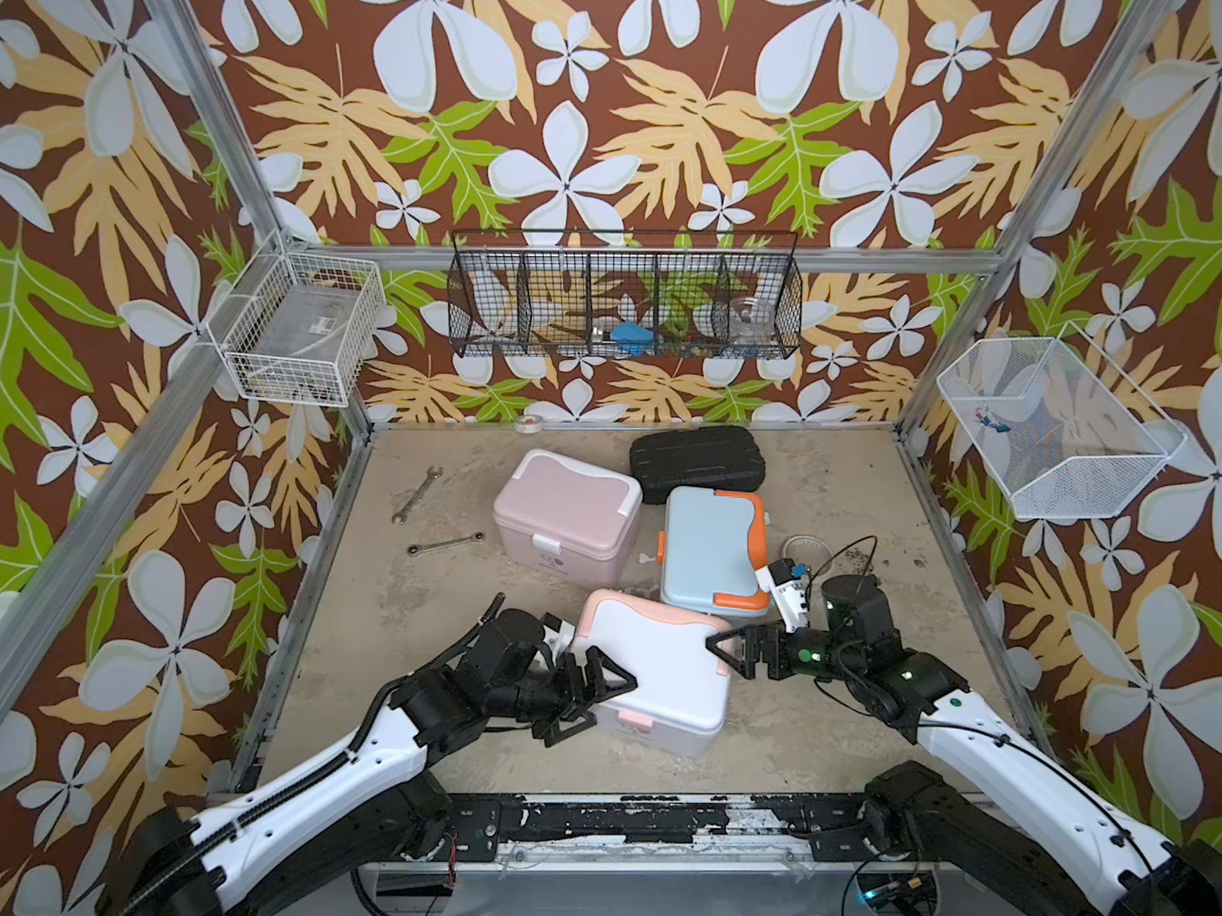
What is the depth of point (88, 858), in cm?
59.4
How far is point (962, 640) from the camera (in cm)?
93.5
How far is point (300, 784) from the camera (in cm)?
47.7
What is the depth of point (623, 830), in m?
0.765
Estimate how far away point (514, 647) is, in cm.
59.7
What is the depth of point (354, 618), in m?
0.977
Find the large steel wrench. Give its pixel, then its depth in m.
(397, 518), 1.085 m
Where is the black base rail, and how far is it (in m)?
(489, 826), 0.760 m
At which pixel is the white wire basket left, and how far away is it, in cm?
(300, 328), 87.2 cm
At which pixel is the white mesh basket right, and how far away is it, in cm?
(1063, 428), 83.5 cm
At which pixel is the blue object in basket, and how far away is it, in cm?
(633, 338), 96.0 cm
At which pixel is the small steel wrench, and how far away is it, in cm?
(413, 551), 103.2 cm
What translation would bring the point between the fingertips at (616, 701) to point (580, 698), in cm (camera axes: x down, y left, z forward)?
-3.6, 4.4, -8.6
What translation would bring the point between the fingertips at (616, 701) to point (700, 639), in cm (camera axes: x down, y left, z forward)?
-7.3, -11.4, 2.7
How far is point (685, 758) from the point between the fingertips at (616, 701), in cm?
16.9
